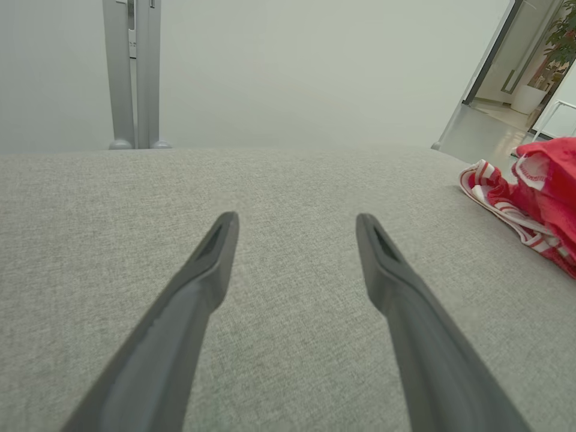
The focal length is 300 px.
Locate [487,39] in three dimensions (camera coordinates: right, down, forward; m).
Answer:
(0.608, -0.537, 0.850)

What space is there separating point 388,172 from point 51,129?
53.8 centimetres

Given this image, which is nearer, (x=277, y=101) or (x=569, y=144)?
(x=569, y=144)

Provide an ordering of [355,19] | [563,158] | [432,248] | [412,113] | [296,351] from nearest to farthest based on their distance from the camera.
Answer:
[296,351]
[432,248]
[563,158]
[355,19]
[412,113]

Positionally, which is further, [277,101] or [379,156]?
[277,101]

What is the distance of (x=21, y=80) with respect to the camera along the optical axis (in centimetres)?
41.2

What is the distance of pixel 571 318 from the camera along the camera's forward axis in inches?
8.80

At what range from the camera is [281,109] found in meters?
0.658

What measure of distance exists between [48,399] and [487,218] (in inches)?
15.35

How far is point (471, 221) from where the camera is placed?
308 millimetres

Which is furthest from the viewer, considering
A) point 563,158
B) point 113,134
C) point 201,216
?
point 113,134

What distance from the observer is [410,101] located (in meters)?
0.854

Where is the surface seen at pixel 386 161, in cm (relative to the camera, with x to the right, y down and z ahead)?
(13.8, -7.6, 40.6)

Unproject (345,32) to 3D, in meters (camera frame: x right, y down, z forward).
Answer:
(0.125, -0.401, 0.618)

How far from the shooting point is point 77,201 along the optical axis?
0.633ft

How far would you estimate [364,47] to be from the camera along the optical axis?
66.6 cm

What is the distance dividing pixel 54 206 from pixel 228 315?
0.138 metres

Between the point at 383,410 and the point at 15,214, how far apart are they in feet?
0.752

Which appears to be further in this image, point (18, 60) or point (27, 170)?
point (18, 60)

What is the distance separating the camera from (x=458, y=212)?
0.317m

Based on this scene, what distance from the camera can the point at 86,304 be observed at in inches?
5.36

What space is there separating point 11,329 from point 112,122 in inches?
19.22

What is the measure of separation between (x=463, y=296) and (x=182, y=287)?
20.6 cm
